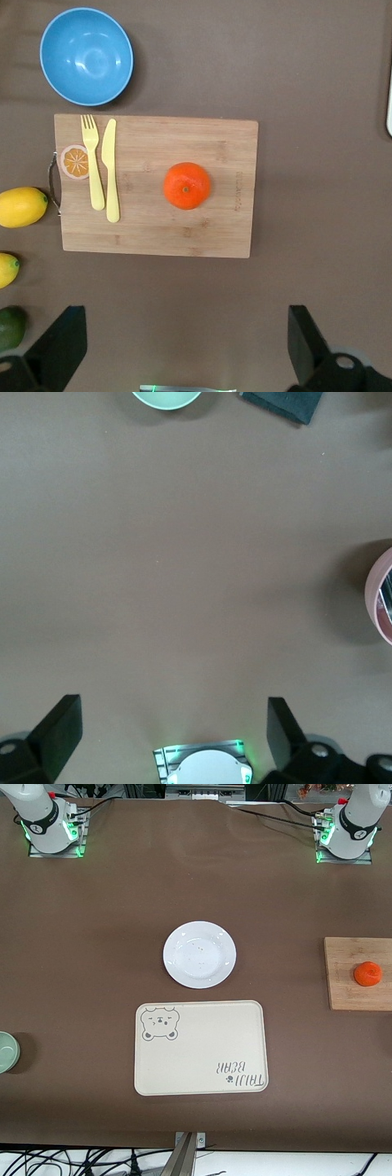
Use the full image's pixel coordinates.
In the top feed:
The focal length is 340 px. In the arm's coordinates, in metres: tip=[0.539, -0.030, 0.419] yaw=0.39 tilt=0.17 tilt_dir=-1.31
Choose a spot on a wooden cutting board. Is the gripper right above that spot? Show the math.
Wooden cutting board: pixel (216, 148)
Going straight down, the gripper lands at: (208, 157)
Gap right in the picture ~ 0.013 m
Gap up in the picture ~ 0.014 m
Picture right, in the arm's axes = (cos(yaw), sin(yaw)) = (cos(0.39), sin(0.39)) = (0.925, 0.380)
Picture up, in the arm's axes = (-sin(yaw), cos(yaw)) = (-0.380, 0.925)
Move = gap right * picture right + gap up * picture up = 0.013 * (0.925, 0.380) + 0.014 * (-0.380, 0.925) = (0.007, 0.018) m
Goal = tip + move = (0.539, -0.030) + (0.007, 0.018) = (0.546, -0.012) m
Distance to move = sqrt(0.007**2 + 0.018**2) = 0.019 m
Lined up (within 0.02 m)? 0.019 < 0.02, so yes
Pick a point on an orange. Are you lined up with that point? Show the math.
Orange: pixel (188, 185)
Going straight down, the gripper lands at: (208, 157)
Gap right in the picture ~ -0.030 m
Gap up in the picture ~ -0.032 m
Picture right, in the arm's axes = (cos(yaw), sin(yaw)) = (cos(0.39), sin(0.39)) = (0.925, 0.380)
Picture up, in the arm's axes = (-sin(yaw), cos(yaw)) = (-0.380, 0.925)
Move = gap right * picture right + gap up * picture up = -0.030 * (0.925, 0.380) + (-0.032) * (-0.380, 0.925) = (-0.016, -0.041) m
Goal = tip + move = (0.539, -0.030) + (-0.016, -0.041) = (0.523, -0.071) m
Distance to move = sqrt((-0.016)**2 + (-0.041)**2) = 0.044 m
Lined up (within 0.02 m)? 0.044 >= 0.02, so no
